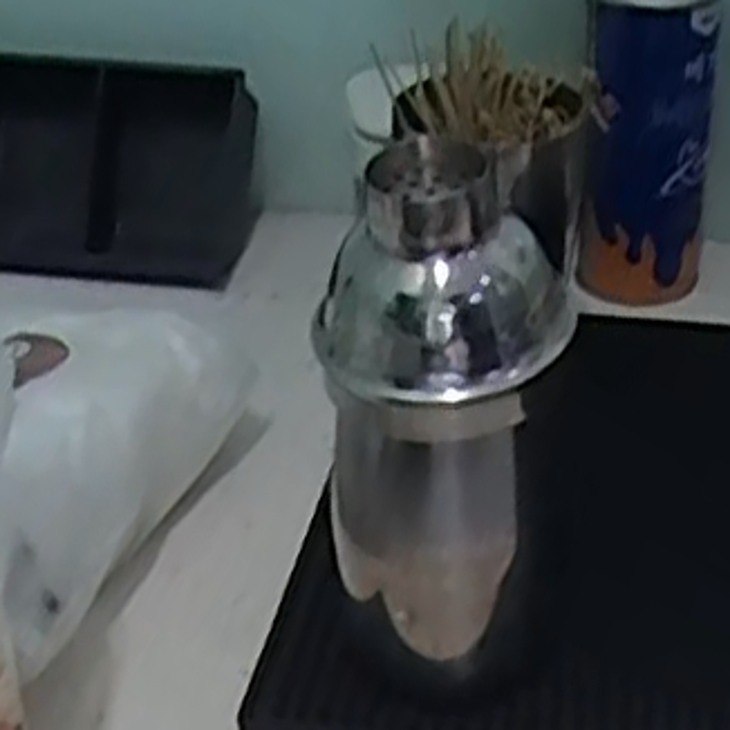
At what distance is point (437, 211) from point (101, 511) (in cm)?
19.0

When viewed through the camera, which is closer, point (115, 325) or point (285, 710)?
point (285, 710)

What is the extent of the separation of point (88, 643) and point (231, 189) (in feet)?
0.97

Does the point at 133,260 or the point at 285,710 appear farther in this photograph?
the point at 133,260

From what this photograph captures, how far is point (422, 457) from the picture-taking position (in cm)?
44.3

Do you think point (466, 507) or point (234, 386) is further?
point (234, 386)

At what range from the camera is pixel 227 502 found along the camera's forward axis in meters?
0.59

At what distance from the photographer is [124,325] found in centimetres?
59.6

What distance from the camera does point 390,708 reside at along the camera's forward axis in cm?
49.1

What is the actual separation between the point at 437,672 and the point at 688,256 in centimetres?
28.3

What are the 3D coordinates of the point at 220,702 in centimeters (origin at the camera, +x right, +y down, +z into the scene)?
(-5.2, 12.2, 50.7)

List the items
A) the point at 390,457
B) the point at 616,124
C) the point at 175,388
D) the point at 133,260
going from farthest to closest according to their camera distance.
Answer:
1. the point at 133,260
2. the point at 616,124
3. the point at 175,388
4. the point at 390,457

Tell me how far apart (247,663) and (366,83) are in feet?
0.95

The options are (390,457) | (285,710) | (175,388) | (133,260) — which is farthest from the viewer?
(133,260)

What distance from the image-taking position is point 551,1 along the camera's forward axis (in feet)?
2.24

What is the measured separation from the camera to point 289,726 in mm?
494

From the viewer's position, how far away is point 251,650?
0.52 m

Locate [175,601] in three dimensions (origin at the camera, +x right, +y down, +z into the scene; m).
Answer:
(-0.074, 0.092, 0.553)

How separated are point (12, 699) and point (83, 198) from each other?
350 millimetres

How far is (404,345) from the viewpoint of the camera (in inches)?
16.96

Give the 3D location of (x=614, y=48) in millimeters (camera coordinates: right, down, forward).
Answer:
(114, -144, 649)

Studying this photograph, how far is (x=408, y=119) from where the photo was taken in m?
0.59

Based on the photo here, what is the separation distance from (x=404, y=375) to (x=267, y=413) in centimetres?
22.9
